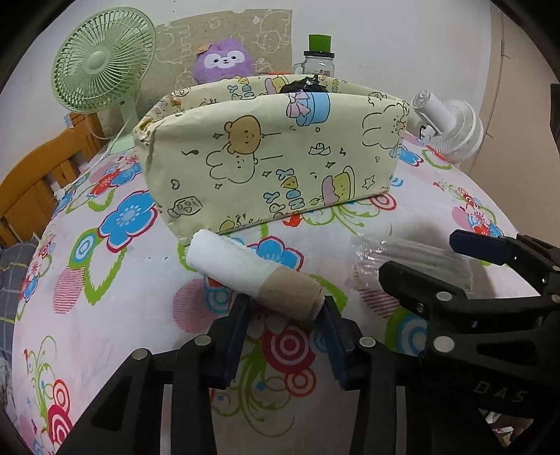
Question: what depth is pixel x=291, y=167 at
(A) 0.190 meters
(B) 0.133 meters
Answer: B

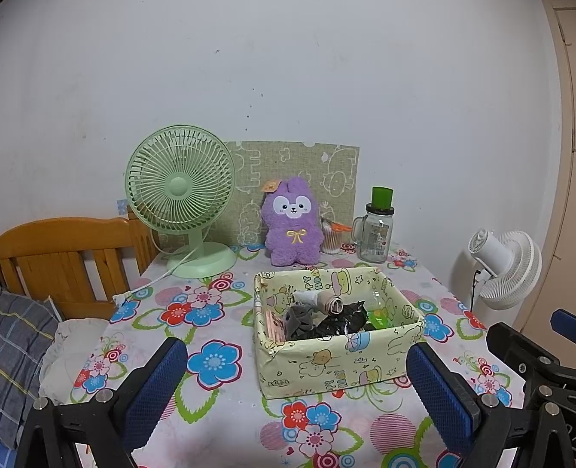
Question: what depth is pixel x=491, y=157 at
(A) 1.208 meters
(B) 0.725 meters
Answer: B

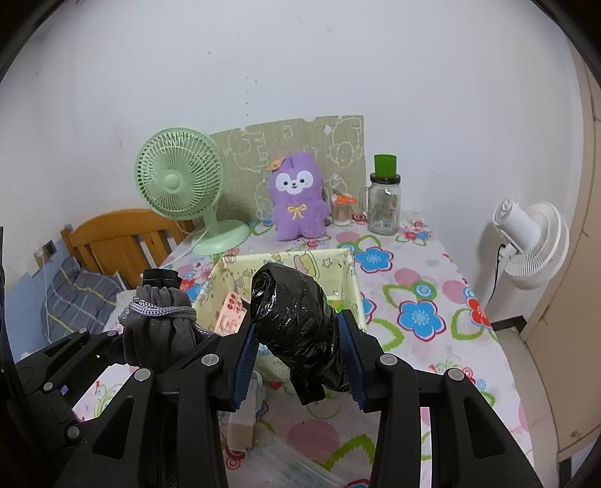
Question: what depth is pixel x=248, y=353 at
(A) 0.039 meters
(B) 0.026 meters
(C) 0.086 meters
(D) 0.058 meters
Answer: C

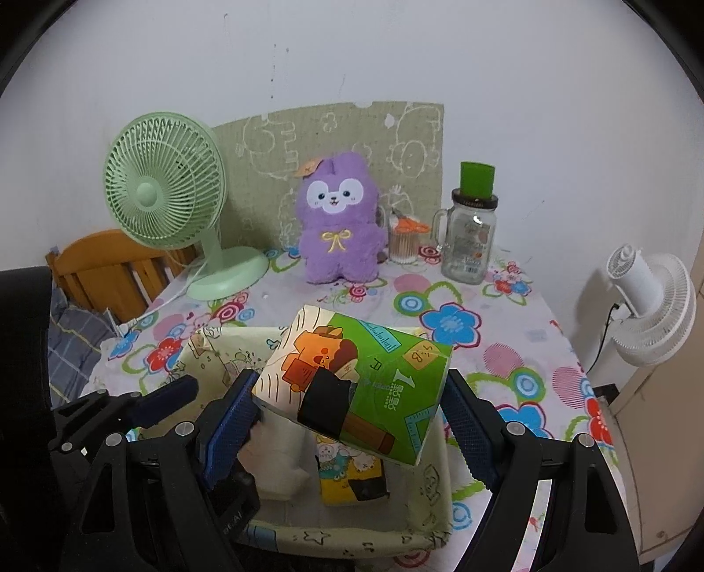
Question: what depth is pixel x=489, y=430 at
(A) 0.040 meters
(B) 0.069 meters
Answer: B

